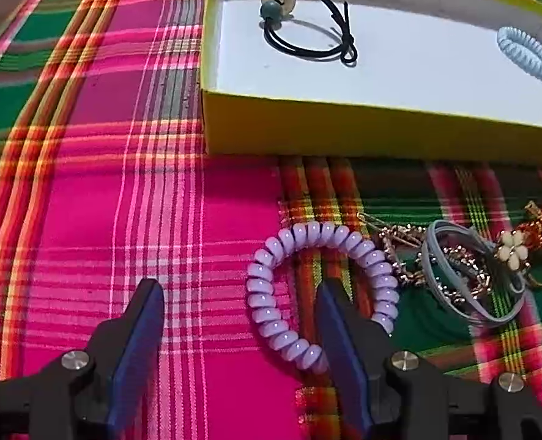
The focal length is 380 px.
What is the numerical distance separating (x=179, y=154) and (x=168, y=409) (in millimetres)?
99

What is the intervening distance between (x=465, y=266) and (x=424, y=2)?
203 millimetres

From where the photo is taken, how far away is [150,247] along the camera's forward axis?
0.427 ft

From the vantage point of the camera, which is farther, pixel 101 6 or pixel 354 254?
pixel 101 6

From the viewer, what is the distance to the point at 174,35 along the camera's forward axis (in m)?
0.191

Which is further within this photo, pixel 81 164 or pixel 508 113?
pixel 508 113

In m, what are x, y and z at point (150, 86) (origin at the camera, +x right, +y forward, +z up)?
(-0.059, 0.169, 0.065)

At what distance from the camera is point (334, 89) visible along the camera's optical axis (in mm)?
174

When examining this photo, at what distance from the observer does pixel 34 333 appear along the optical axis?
109 millimetres

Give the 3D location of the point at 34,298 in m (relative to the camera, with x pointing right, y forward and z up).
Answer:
(-0.085, 0.115, -0.030)

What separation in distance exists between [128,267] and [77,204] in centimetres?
3.6

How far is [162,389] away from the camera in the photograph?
108mm

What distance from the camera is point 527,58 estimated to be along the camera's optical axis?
0.205 metres

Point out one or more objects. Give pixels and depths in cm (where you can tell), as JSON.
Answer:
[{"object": "lilac spiral coil hair tie", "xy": [320, 286]}, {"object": "shallow yellow-green cardboard box", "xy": [397, 134], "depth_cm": 14.1}, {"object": "teal bead", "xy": [272, 11], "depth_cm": 19.1}, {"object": "pale blue coil tie", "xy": [527, 52]}, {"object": "white flower charm", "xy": [512, 249], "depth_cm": 12.9}]

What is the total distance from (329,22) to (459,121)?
114 mm

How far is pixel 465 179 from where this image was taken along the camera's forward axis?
15.8 centimetres

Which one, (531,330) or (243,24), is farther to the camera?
(243,24)

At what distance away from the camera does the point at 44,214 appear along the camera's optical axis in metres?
0.131
